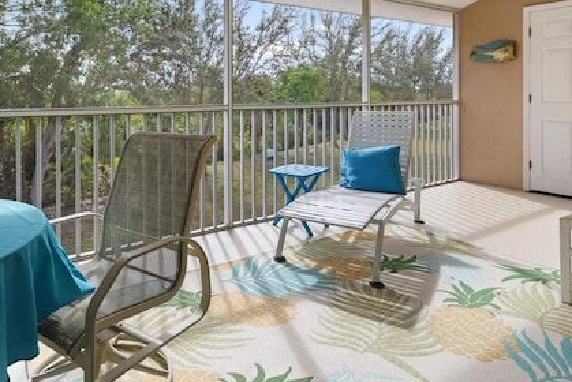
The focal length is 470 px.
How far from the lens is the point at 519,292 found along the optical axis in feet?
10.2

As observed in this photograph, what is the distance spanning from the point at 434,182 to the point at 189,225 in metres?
5.45

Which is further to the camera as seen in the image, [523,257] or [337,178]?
[337,178]

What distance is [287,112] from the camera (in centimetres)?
489

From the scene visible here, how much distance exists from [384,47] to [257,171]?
11.7 feet

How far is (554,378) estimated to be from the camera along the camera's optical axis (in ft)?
7.23

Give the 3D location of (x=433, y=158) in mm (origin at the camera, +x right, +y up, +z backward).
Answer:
(1952, 451, -6577)

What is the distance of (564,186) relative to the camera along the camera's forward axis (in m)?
5.94

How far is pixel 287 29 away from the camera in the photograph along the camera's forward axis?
258 inches

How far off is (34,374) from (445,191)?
5270mm

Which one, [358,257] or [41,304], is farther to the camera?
[358,257]

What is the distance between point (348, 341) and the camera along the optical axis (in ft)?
7.96

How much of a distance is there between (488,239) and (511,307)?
4.67 ft

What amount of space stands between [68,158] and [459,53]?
5.31 meters

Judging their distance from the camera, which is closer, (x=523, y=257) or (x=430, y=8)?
(x=523, y=257)

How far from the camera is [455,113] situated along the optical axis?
6.80 m

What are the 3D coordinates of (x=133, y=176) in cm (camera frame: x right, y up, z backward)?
(-65, 6, -191)

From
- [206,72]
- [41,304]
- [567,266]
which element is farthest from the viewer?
[206,72]

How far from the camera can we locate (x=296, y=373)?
215cm

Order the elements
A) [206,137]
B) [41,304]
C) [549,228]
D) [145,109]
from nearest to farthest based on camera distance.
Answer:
[41,304] < [206,137] < [145,109] < [549,228]

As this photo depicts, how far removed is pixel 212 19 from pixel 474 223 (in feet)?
12.6

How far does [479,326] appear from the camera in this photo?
2641 mm

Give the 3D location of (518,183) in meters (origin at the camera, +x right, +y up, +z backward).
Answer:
(2.89, 0.12, -6.33)
